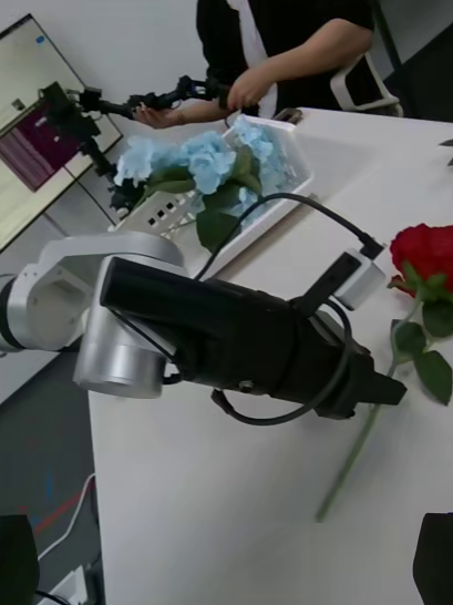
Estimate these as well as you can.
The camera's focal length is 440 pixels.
> Can you tell how much farther the camera is from the point at (x=72, y=6) than from the point at (x=430, y=470) in m? A rough figure will do. Reply in plain English.
Roughly 1.6 meters.
> Along the viewing direction, how far away is the point at (x=340, y=94) in m? A rough figure will do. Reply in plain English.
The camera is 1.3 meters from the point at (x=340, y=94).
> Identify whichever of the point at (x=390, y=154) and the point at (x=93, y=219) lies farther from the camera. Reply in plain English.
The more distant is the point at (x=93, y=219).
> closest to cam between the point at (x=181, y=72) and the point at (x=426, y=173)? Reply in plain English.
That would be the point at (x=426, y=173).
> If you stretched a string from the point at (x=181, y=72) straight to the point at (x=72, y=6), how long would it be in m? A rough figure will do. Reply in plain English.
About 0.6 meters, straight-line.
> Work out how far the point at (x=430, y=470) is from the point at (x=340, y=94). In m, please. A rough figure will do. Reply in plain English.
Around 1.2 meters.
